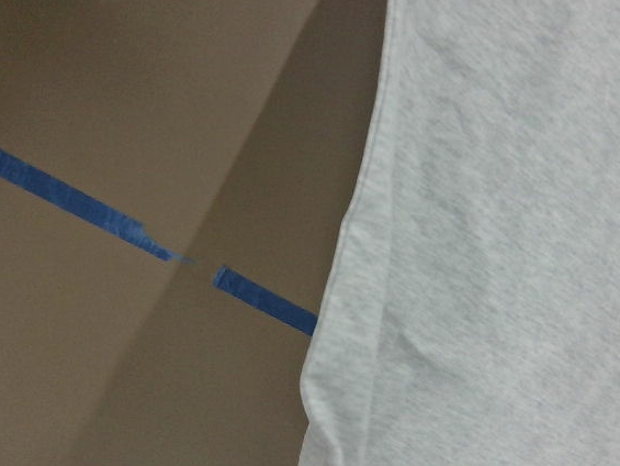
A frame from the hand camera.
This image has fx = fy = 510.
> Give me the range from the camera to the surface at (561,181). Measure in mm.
approx. 253 millimeters
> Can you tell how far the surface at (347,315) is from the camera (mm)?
approx. 220 millimeters
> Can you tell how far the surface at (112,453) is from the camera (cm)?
approx. 22.9 centimeters
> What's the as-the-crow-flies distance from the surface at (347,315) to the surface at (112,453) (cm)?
approx. 12.4 centimeters
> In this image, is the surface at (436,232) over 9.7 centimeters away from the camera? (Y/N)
Y
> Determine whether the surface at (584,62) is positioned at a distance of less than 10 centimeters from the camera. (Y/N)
N
